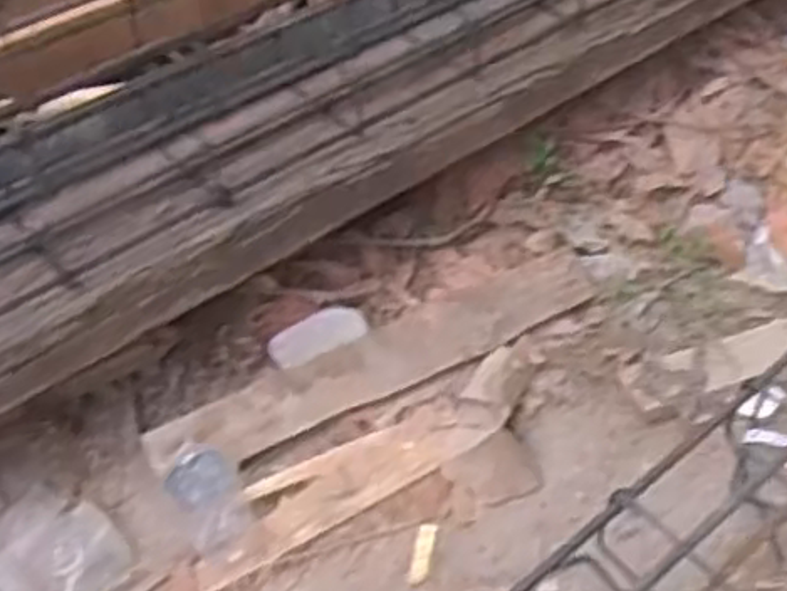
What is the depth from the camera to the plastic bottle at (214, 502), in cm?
91.8
